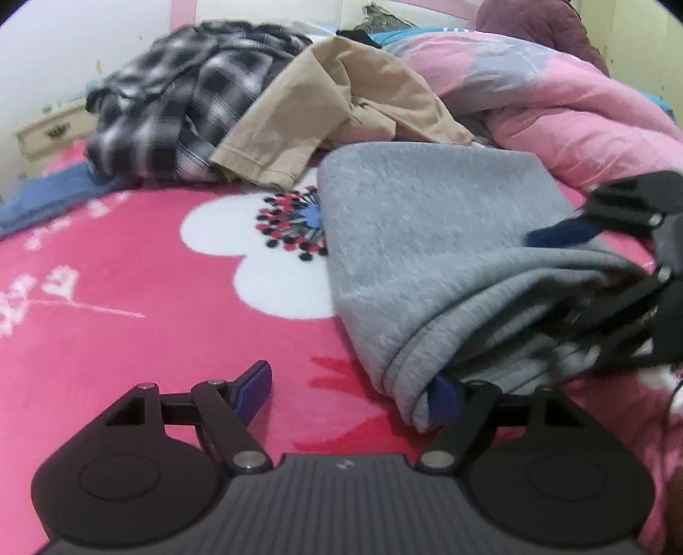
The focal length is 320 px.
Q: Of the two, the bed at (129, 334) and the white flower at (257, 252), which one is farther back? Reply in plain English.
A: The white flower.
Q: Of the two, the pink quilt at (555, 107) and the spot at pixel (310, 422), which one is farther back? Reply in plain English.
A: The pink quilt at (555, 107).
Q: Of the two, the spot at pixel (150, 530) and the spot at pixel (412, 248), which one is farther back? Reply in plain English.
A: The spot at pixel (412, 248).
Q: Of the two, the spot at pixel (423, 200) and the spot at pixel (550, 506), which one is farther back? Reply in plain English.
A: The spot at pixel (423, 200).
